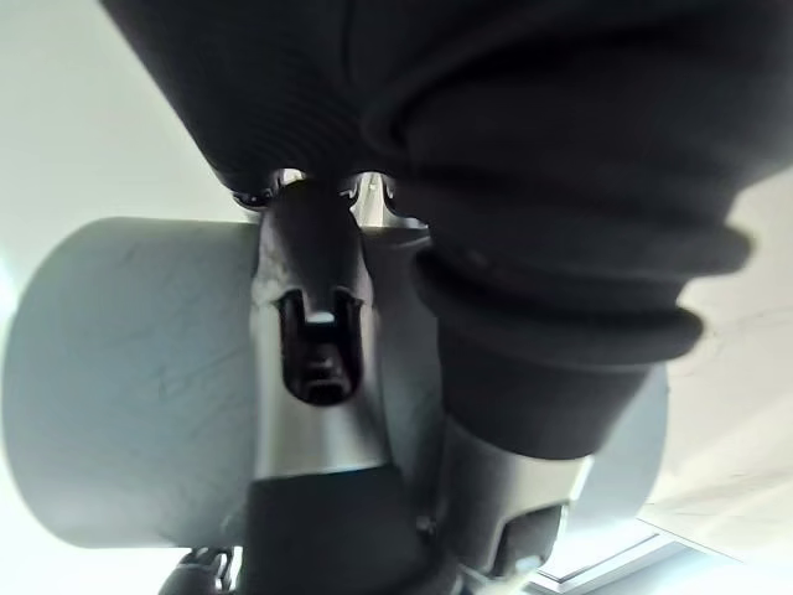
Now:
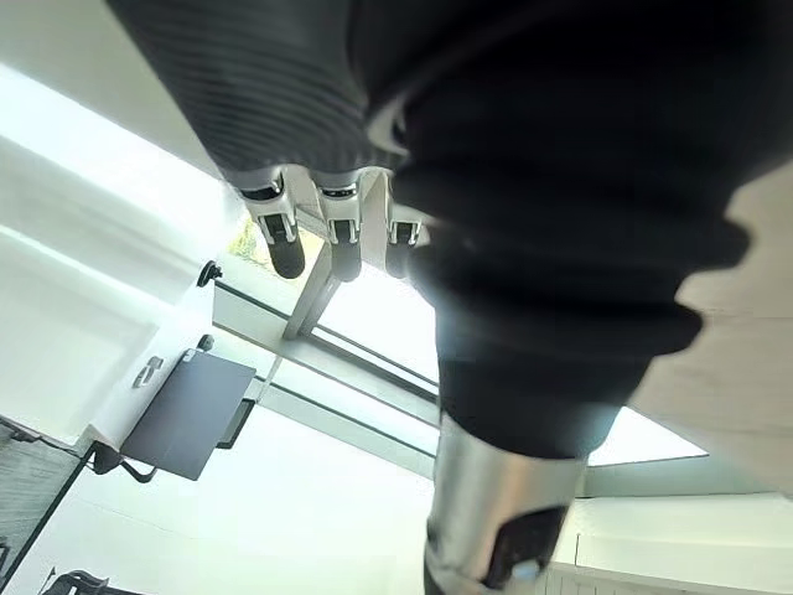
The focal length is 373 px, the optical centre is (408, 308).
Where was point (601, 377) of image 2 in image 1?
on the gripper
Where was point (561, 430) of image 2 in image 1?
on the gripper
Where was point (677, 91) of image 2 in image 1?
on the gripper
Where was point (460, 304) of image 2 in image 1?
moved
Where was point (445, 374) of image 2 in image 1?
on the gripper
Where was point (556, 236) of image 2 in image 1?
on the gripper
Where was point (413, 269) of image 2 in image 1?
moved
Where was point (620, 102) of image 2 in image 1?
on the gripper
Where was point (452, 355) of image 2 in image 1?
on the gripper
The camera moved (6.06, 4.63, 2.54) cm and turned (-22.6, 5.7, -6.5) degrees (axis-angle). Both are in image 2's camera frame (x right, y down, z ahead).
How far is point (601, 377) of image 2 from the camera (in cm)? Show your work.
In image 1: it moves with the camera, so can't triangulate
Estimated depth ~ 5.2 cm
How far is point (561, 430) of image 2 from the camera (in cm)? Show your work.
In image 1: it moves with the camera, so can't triangulate
Estimated depth ~ 5.6 cm
